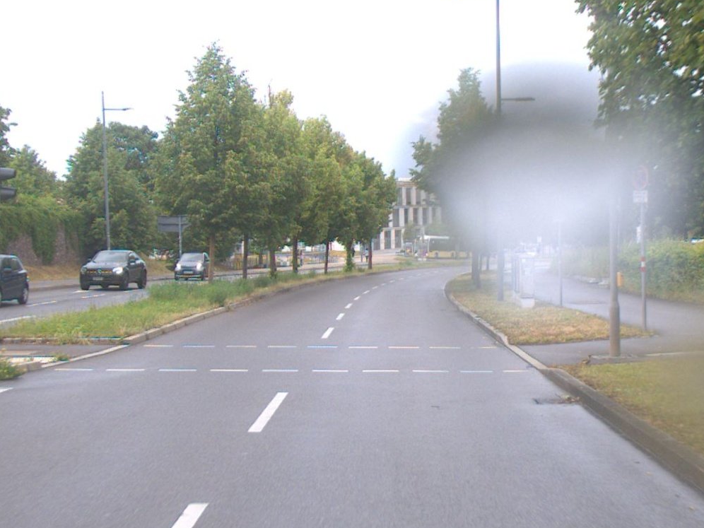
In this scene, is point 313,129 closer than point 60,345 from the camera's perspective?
No

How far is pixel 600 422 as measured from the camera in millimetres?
10676

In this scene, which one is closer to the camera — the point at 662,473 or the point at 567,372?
the point at 662,473

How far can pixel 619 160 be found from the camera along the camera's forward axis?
1100 centimetres

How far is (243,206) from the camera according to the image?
3813 cm

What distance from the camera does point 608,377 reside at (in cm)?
1377

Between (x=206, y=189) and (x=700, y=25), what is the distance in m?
30.9

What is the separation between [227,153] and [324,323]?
14094 mm

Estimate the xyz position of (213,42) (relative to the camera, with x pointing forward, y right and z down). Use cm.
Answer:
(3857, -465, -707)

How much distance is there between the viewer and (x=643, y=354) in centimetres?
1688

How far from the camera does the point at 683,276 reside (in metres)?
32.2

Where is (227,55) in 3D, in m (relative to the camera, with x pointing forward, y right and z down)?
(38.85, -4.19, -6.73)

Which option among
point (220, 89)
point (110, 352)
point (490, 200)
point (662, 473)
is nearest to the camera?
point (662, 473)

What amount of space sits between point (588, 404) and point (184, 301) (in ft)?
69.1

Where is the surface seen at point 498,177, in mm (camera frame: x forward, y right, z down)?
(42808, 5522, -3104)

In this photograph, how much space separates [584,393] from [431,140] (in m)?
34.9

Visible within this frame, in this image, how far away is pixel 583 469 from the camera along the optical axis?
8.42 m

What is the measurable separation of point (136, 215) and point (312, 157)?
67.7 ft

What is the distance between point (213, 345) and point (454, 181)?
24972 millimetres

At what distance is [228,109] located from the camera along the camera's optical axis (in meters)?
37.7

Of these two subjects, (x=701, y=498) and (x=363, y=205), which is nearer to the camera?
(x=701, y=498)

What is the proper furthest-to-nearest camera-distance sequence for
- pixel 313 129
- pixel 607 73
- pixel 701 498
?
pixel 313 129 > pixel 607 73 > pixel 701 498

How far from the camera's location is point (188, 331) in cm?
2374
